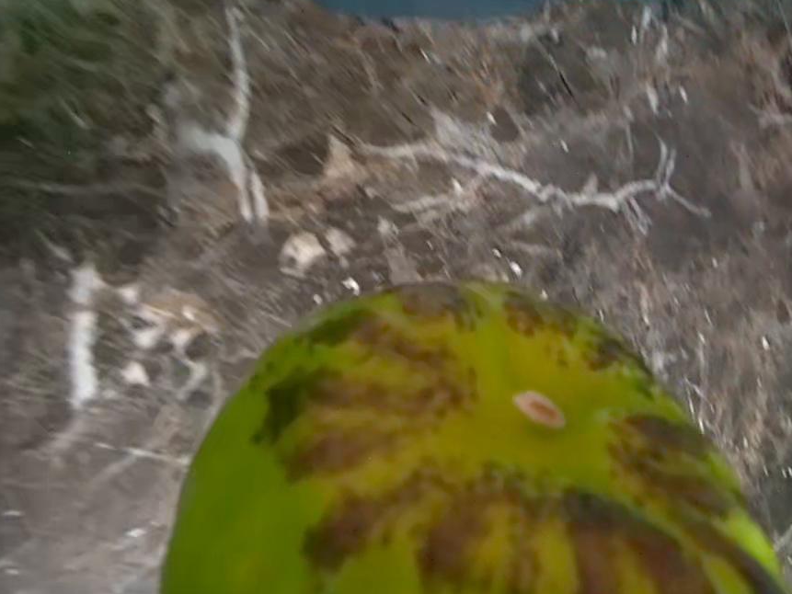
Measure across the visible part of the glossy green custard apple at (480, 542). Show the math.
Real size ≈ 6.0 cm
Edge pixels: (171, 542), (766, 542)
Size in the image = 766 - 171 = 595 px
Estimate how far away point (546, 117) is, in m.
0.303
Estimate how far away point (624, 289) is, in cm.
32.3
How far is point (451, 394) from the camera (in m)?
0.063
